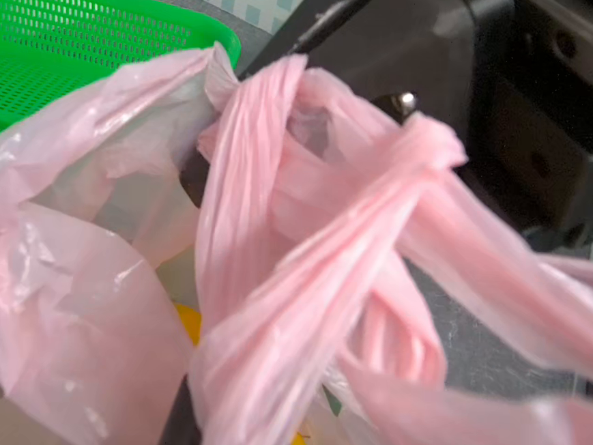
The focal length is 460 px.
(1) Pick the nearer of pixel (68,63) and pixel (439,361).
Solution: pixel (439,361)
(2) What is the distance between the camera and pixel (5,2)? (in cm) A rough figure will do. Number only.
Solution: 49
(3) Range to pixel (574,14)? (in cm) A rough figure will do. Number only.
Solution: 10
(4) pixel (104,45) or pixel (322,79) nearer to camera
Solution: pixel (322,79)
